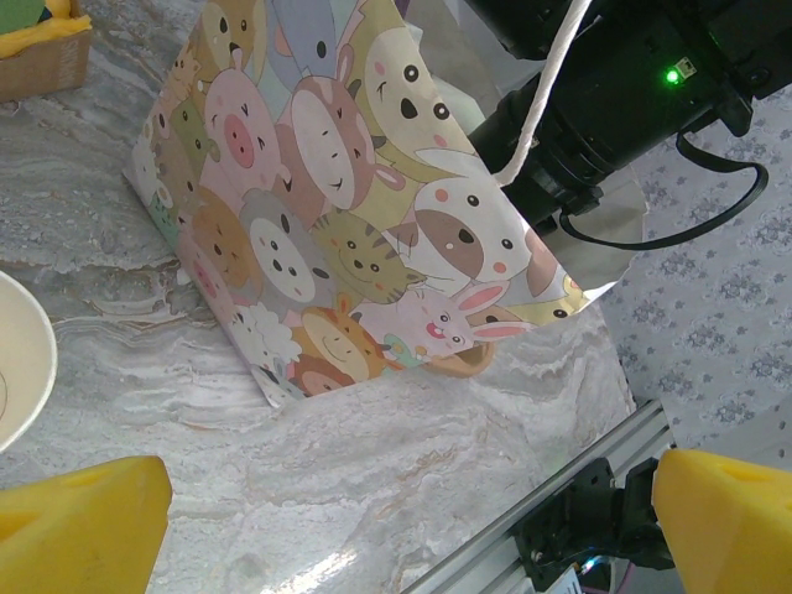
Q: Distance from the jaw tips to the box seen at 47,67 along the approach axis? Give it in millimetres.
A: 272
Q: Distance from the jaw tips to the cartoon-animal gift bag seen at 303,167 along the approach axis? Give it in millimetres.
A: 143
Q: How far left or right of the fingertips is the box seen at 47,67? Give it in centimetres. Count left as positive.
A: +23.3
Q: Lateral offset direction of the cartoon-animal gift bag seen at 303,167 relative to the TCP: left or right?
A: left
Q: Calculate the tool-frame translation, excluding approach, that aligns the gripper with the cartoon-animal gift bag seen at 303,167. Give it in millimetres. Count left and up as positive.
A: +45, +32
